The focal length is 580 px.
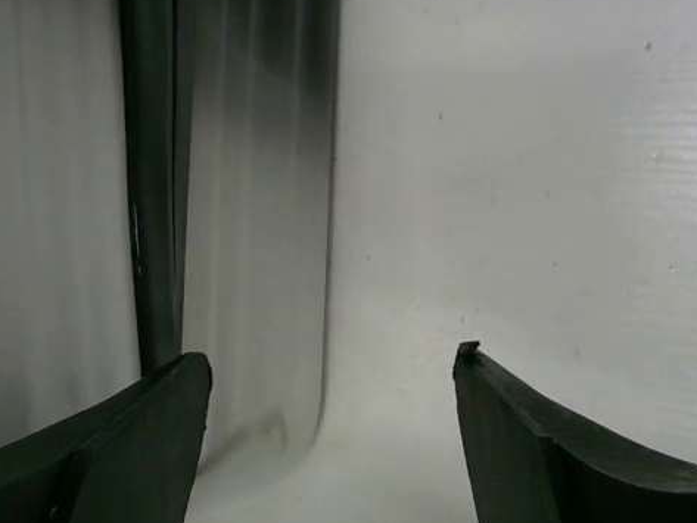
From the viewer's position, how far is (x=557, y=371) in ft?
0.752

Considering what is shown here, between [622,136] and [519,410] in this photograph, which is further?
[622,136]

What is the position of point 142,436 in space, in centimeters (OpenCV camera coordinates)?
(-3.6, 3.1, 10.0)

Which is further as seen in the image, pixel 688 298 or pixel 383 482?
pixel 383 482

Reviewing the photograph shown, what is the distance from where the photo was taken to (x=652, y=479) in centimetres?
6.6

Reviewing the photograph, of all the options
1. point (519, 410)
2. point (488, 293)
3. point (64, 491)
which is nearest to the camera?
point (64, 491)

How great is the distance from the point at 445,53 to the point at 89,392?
0.683 ft

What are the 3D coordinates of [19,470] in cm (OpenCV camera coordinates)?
(-4.3, 2.7, 7.4)

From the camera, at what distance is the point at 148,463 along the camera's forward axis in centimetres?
10.3

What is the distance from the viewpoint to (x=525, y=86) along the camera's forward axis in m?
0.248

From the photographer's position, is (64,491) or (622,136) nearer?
(64,491)

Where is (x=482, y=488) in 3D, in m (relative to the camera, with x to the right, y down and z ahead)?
(0.028, 0.047, 0.117)

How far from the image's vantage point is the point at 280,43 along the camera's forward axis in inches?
10.80

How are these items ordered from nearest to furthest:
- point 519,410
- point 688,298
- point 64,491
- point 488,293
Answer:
point 64,491
point 519,410
point 688,298
point 488,293

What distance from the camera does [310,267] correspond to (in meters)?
0.295

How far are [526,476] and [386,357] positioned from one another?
0.623 ft

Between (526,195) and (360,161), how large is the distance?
8.9cm

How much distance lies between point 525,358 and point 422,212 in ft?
0.267

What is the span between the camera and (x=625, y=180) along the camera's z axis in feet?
0.727

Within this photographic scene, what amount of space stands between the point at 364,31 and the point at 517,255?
142mm

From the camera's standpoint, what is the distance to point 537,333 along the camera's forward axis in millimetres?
235

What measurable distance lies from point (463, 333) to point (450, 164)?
7.7 cm

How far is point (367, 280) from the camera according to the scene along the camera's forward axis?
28.6cm
